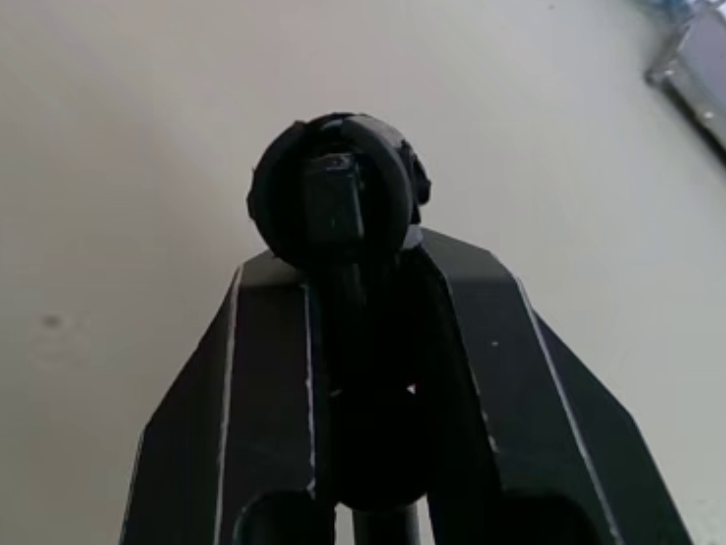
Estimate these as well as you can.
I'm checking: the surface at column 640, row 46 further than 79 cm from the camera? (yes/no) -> no
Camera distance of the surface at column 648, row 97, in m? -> 0.501
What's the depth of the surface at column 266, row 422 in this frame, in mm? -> 65
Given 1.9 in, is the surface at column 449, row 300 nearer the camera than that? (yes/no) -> no
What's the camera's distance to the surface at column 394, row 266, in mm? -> 86
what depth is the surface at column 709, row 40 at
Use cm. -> 60.7
